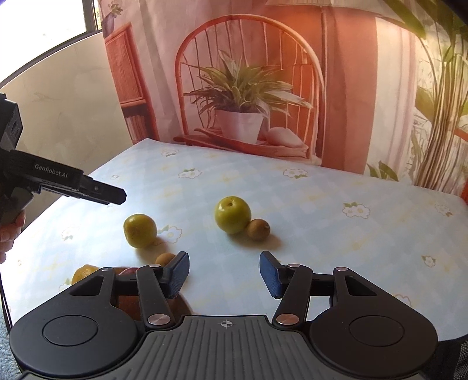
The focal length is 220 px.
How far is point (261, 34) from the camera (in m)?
0.354
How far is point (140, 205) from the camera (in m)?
0.367
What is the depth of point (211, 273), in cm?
24.3
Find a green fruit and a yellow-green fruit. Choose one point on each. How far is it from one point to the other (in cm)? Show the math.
Green fruit: at (232, 214), depth ≈ 26.4 cm
Yellow-green fruit: at (139, 230), depth ≈ 26.4 cm
Gap in the image plane ≈ 12.0 cm
Depth gap = 26.4 − 26.4 = 0.0 cm
Total distance = √(gap in the image plane² + depth gap²) = √(12.0² + 0.0²) = 12.0 cm
